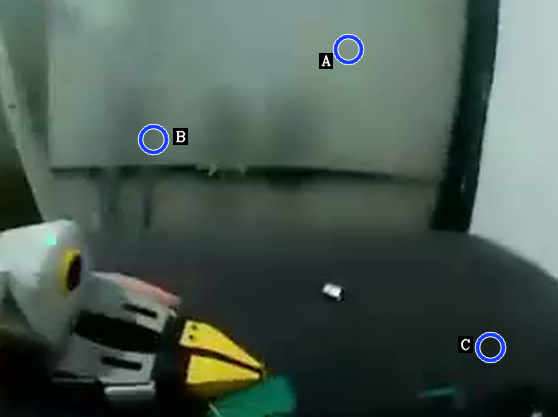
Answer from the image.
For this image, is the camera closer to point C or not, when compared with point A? Yes.
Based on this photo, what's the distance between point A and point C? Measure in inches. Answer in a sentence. As the crow flies, point A to point C is 20.7 inches.
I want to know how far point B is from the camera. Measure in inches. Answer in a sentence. From the lens, point B is about 26.6 inches away.
